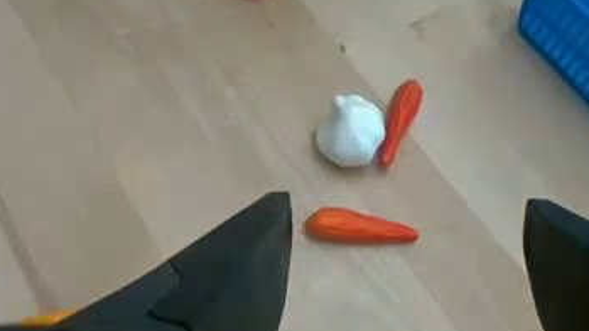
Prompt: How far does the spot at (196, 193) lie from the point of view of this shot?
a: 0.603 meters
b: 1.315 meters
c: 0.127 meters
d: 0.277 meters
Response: d

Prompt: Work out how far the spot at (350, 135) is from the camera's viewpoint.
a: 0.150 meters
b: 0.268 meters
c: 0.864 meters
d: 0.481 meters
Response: b

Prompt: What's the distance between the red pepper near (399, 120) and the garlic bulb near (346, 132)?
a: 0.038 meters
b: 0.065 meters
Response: a

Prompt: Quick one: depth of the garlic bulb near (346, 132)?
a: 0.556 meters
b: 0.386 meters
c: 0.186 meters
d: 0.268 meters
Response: d

